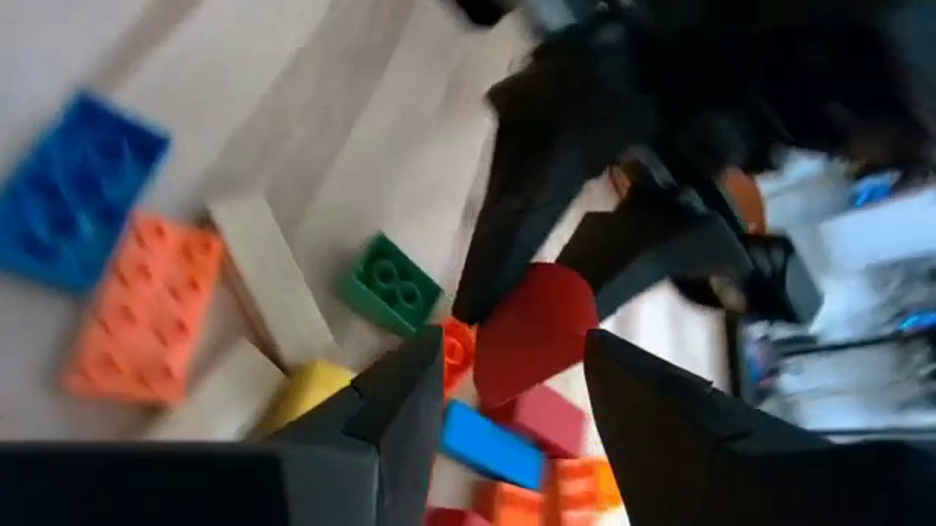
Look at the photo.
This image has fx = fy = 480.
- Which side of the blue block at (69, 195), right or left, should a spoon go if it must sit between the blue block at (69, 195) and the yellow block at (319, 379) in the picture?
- Right.
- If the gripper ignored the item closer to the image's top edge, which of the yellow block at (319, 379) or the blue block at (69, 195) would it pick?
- The yellow block.
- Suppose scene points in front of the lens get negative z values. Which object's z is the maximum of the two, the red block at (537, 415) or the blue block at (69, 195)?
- The blue block.
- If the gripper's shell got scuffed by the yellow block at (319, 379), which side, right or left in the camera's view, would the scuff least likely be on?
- Right.
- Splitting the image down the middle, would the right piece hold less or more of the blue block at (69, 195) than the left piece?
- Less.
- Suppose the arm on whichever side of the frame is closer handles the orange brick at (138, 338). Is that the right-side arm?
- No.
